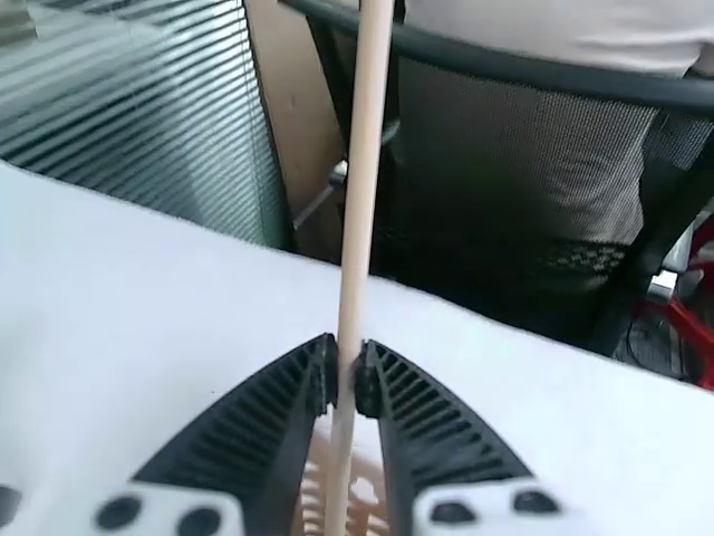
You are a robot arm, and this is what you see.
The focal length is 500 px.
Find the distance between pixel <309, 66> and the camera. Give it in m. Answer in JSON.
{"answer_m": 1.177}

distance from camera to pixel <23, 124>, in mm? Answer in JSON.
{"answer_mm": 745}

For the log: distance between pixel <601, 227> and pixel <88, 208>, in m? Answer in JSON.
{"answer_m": 0.589}

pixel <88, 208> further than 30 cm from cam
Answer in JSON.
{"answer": true}

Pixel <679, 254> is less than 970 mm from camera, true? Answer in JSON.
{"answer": true}

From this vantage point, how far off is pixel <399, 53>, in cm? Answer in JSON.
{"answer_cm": 47.1}

